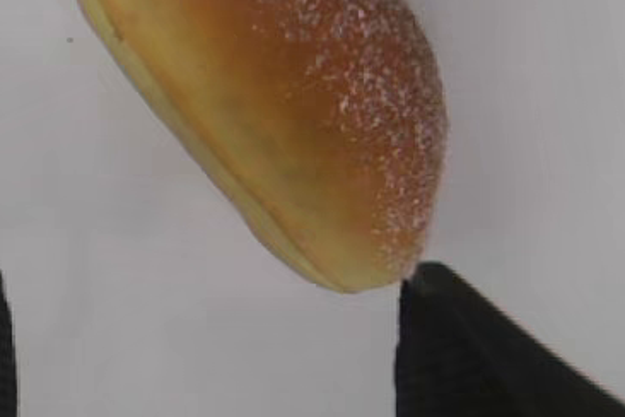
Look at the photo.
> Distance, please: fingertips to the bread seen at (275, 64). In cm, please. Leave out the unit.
6.5
